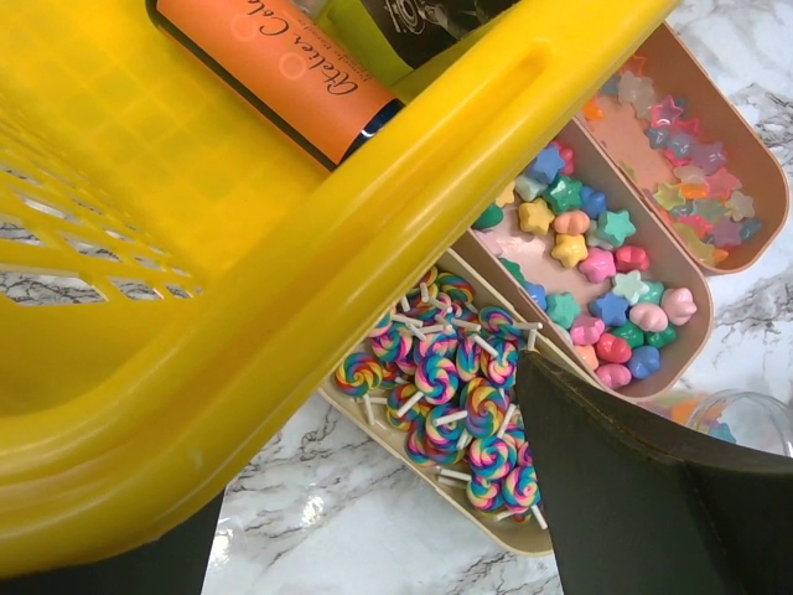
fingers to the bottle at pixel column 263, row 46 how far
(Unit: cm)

The bottle at pixel column 263, row 46 lies roughly 17.3 cm from the fingertips.

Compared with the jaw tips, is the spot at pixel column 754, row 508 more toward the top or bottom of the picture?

The spot at pixel column 754, row 508 is nearer the bottom of the picture than the jaw tips.

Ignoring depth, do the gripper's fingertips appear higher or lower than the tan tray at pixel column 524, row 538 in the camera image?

The gripper's fingertips are higher in the camera image.

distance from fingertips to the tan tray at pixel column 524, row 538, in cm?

Measured from the fingertips, the tan tray at pixel column 524, row 538 is 17.5 cm away.

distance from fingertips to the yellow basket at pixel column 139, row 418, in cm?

The straight-line distance between the gripper tips and the yellow basket at pixel column 139, row 418 is 10.7 cm.

